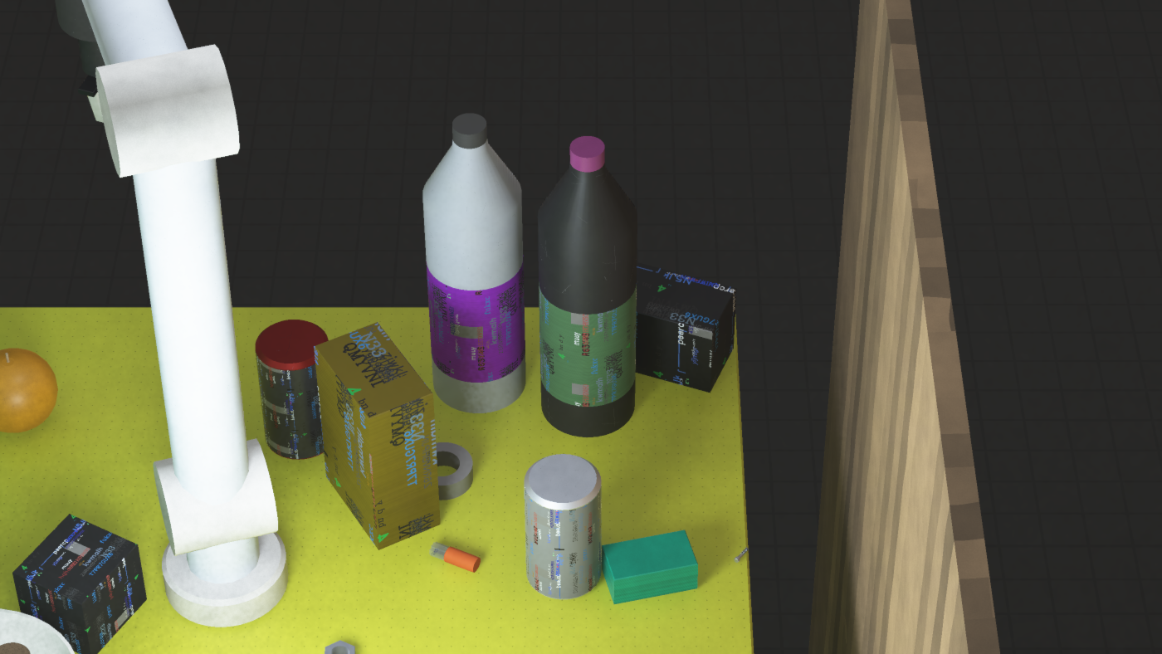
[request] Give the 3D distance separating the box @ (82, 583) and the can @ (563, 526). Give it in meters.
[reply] about 0.41 m
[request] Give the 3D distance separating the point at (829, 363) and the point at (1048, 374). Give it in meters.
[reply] about 0.29 m
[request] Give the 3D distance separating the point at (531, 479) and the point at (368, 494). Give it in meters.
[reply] about 0.16 m
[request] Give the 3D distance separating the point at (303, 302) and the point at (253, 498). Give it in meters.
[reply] about 1.51 m
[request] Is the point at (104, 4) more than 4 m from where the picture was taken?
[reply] no
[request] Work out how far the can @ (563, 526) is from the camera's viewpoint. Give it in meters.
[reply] about 2.38 m
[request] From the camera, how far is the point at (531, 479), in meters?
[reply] about 2.38 m
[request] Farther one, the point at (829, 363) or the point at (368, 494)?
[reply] the point at (829, 363)
